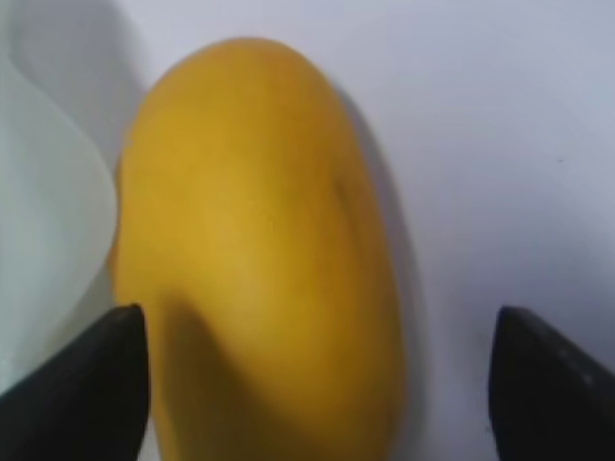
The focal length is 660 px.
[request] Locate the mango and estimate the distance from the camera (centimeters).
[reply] <262, 285>, 13.0 centimeters
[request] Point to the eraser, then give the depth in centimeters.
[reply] I don't see an eraser.
